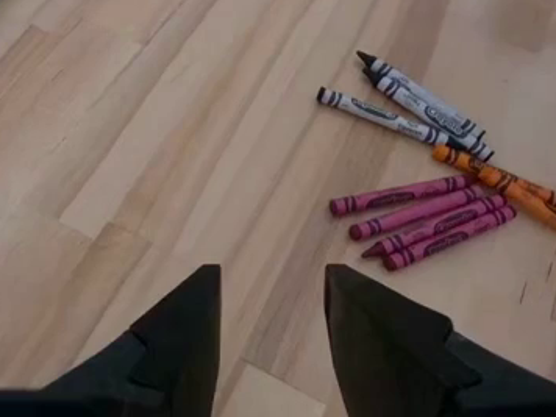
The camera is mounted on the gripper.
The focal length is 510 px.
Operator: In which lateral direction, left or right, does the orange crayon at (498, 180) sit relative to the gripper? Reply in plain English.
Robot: To grasp the orange crayon at (498, 180), the jaws have to slide right.
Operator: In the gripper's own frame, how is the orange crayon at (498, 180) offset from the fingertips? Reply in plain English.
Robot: The hand-frame displacement from the fingertips to the orange crayon at (498, 180) is 0.136 metres right, 0.029 metres down and 0.173 metres forward.
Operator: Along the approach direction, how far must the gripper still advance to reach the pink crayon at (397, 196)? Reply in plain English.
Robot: The forward distance from the fingertips along the approach axis to the pink crayon at (397, 196) is 0.165 metres.
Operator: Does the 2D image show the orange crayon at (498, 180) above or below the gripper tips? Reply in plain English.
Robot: In the 2D image, the orange crayon at (498, 180) is above the gripper tips.
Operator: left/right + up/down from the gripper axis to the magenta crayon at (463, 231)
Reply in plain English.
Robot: In gripper coordinates, pointing the fingers straight at the magenta crayon at (463, 231) calls for a shift of 0.111 metres right and 0.051 metres down.
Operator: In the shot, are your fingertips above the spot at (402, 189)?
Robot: No.
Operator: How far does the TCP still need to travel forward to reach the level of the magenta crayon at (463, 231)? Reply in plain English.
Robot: The forward distance from the fingertips along the approach axis to the magenta crayon at (463, 231) is 0.152 metres.
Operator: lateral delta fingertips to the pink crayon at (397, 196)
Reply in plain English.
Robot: To line the gripper up with the pink crayon at (397, 196), it needs to move 0.077 metres right.
